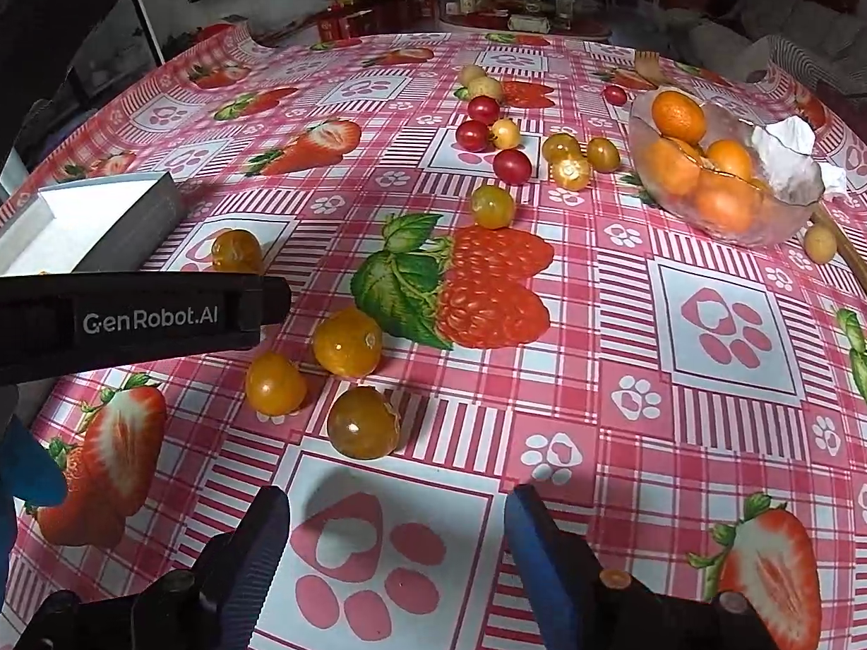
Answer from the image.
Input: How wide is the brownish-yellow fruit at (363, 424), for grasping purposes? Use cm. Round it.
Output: Close to 2 centimetres.
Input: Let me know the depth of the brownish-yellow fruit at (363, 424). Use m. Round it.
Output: Estimated at 0.13 metres.
